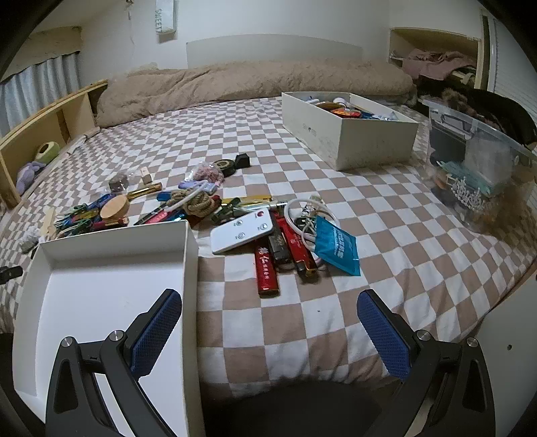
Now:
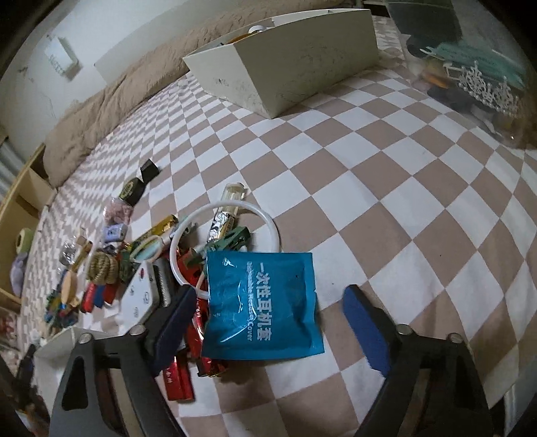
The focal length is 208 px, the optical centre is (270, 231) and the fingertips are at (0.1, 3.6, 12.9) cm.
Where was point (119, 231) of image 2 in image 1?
[212, 187]
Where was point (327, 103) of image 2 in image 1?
[371, 176]
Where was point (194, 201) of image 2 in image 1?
[285, 195]
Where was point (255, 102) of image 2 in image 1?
[331, 156]
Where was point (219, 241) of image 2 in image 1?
[311, 217]
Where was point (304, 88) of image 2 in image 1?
[361, 160]
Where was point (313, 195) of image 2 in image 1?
[358, 217]
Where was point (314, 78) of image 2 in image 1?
[369, 157]
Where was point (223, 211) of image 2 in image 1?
[311, 205]
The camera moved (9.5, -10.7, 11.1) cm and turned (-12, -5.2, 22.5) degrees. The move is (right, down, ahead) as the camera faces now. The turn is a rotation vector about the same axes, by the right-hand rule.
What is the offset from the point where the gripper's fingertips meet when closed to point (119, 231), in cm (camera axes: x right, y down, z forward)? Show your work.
In image 1: (212, 187)
Lens distortion: too large to triangulate
Depth by eye ≈ 22.4 cm
Right of the camera ≈ -20.1 cm
Down from the camera ≈ 0.0 cm
Offset = (right, down, depth) − fingertips = (-20.1, 0.0, 22.4) − (0.1, 3.6, 12.9) = (-20.2, -3.6, 9.5) cm
Is that point where the fingertips would close? no
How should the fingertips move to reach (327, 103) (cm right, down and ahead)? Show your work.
In image 1: (371, 176)
Lens distortion: too large to triangulate
Depth by eye ≈ 21.8 cm
Right of the camera ≈ 7.1 cm
Down from the camera ≈ -16.1 cm
Offset = (right, down, depth) − fingertips = (7.1, -16.1, 21.8) − (0.1, 3.6, 12.9) = (7.0, -19.7, 8.9) cm
Is that point where the fingertips would close? no
